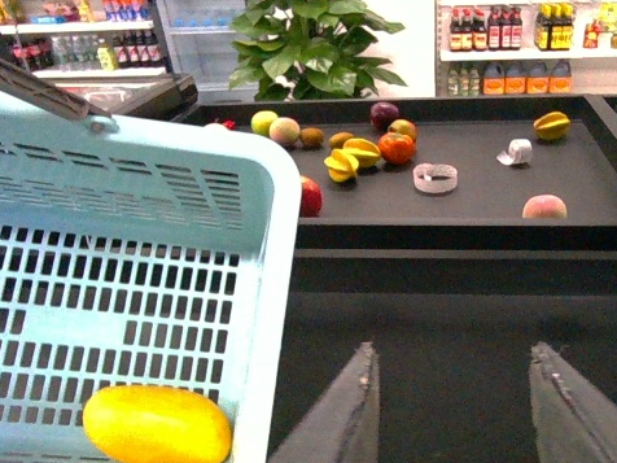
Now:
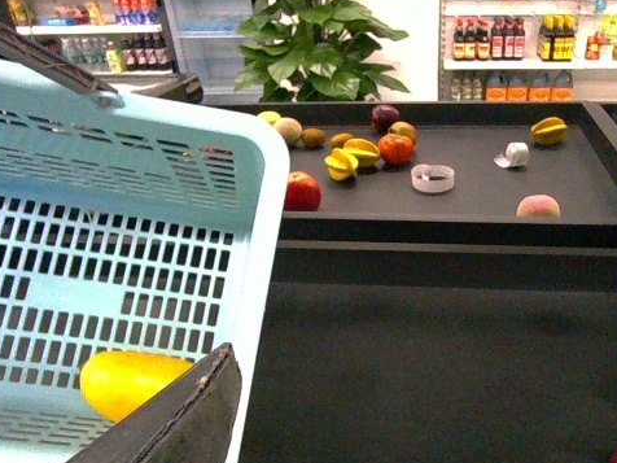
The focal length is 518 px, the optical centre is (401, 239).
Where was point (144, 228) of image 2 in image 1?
[145, 253]
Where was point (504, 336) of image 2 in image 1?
[516, 345]
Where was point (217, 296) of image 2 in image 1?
[224, 321]
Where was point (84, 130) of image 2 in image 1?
[77, 156]
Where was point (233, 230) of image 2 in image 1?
[239, 250]
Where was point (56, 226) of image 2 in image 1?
[51, 254]
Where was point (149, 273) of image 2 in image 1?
[152, 299]
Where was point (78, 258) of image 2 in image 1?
[76, 287]
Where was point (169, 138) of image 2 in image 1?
[168, 162]
